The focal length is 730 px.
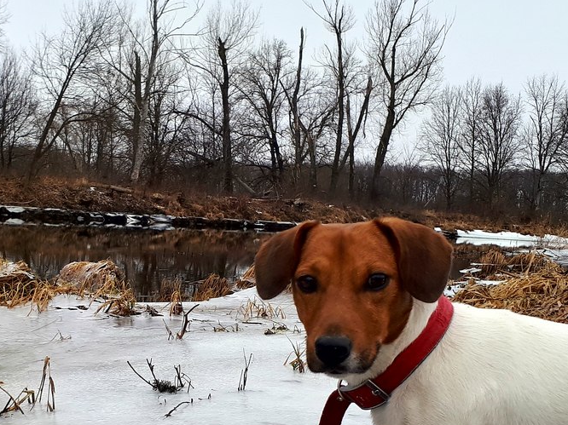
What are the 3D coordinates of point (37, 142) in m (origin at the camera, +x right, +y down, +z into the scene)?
(-16.13, -4.64, 46.07)

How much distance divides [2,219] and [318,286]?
26030 mm

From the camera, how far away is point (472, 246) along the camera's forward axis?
86.9ft

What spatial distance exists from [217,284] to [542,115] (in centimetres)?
7072

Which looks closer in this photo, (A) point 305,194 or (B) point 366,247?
(B) point 366,247

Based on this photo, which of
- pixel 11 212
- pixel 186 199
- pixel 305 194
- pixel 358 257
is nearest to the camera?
pixel 358 257

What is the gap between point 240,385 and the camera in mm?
4944

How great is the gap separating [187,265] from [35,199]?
17.7 m

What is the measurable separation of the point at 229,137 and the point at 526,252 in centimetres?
2911

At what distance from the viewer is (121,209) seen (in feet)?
108

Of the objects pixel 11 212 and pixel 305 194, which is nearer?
pixel 11 212

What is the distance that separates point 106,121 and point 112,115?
19.6 inches

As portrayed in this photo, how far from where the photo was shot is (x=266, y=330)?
7363 mm

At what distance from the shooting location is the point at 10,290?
27.0 feet

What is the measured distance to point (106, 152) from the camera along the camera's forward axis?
4974 centimetres

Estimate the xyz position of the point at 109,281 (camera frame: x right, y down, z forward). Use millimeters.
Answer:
(-2296, 900, 9307)

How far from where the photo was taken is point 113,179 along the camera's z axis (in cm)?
4379

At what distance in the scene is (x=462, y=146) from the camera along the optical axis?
73.7 m

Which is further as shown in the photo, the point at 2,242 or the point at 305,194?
the point at 305,194

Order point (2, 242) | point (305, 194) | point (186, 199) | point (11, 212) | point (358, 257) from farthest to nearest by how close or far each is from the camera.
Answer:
point (305, 194), point (186, 199), point (11, 212), point (2, 242), point (358, 257)

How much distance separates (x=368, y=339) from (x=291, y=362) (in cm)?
376

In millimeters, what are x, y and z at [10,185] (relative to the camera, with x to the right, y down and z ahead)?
(-12406, -1305, 31699)

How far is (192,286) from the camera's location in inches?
477
